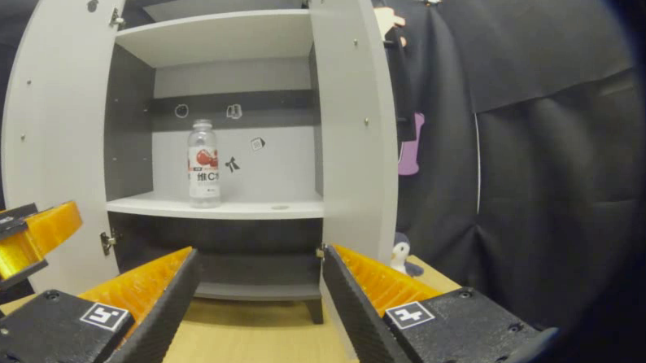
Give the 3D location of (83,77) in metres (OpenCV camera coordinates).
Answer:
(-0.441, -0.214, 0.295)

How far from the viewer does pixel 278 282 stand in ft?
2.072

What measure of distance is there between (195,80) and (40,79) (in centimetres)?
51.3

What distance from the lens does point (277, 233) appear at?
811 mm

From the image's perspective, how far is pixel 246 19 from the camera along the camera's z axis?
42.1 cm

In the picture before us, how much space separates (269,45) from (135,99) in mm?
404

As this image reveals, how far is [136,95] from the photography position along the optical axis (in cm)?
53.0

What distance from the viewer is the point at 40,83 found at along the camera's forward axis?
0.189 meters

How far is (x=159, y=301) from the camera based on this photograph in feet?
0.269

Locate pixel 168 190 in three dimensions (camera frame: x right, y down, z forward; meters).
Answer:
(-0.469, 0.045, 0.704)

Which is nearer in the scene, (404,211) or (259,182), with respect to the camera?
(259,182)

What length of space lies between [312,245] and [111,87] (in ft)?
2.527

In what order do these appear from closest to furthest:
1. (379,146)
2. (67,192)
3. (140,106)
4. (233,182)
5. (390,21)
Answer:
(379,146) → (67,192) → (140,106) → (233,182) → (390,21)

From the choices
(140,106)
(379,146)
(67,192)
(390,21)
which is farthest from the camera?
(390,21)

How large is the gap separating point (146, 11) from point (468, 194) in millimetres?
1430

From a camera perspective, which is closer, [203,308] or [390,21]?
[203,308]

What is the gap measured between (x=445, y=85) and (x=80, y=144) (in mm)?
1277

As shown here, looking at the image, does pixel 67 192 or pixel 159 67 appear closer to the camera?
pixel 67 192

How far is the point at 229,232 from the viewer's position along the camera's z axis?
2.600 ft

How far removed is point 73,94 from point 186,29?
0.292 m

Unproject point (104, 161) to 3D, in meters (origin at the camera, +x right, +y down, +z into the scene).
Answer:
(-0.469, -0.034, 0.420)

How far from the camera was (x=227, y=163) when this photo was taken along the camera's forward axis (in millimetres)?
729

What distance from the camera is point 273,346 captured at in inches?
18.61
